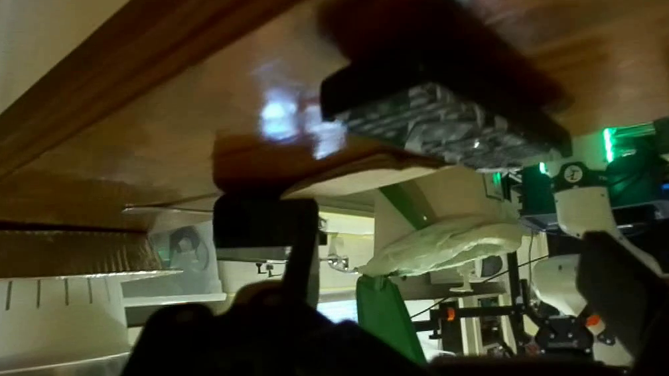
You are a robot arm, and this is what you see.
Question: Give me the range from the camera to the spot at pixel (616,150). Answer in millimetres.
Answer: Its depth is about 1080 mm.

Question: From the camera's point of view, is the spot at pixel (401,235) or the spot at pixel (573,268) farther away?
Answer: That's the spot at pixel (573,268).

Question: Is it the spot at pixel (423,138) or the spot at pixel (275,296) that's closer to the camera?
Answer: The spot at pixel (275,296) is in front.

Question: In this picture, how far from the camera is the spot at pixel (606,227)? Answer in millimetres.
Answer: Approximately 1001 mm.

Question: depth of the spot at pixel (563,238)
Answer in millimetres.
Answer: Approximately 1076 mm.

